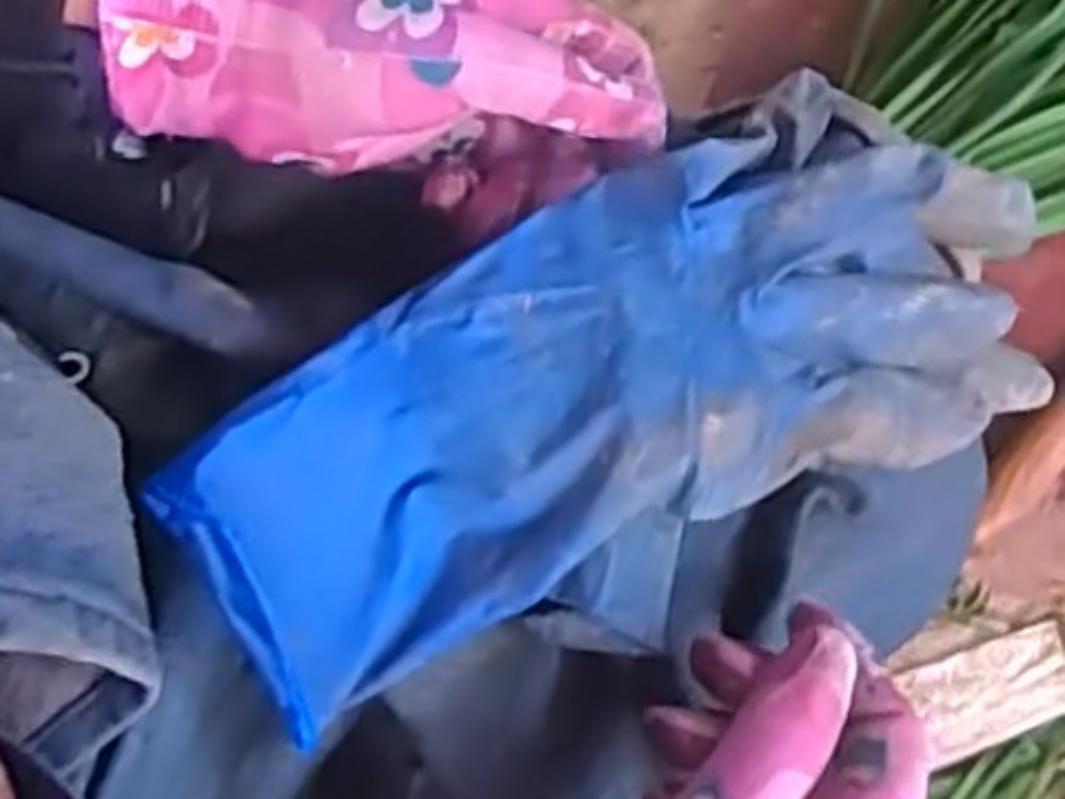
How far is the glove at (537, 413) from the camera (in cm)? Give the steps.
Endpoints: (256, 670), (1023, 183)
Real size ≈ 24.6 cm
Size in the image = √((1023 - 256)² + (670 - 183)²) = 909 px
Focal length ≈ 1350 px
Distance from the camera = focal length × real size / size in the image = 1350 × 24.6 / 909 = 36.5 cm
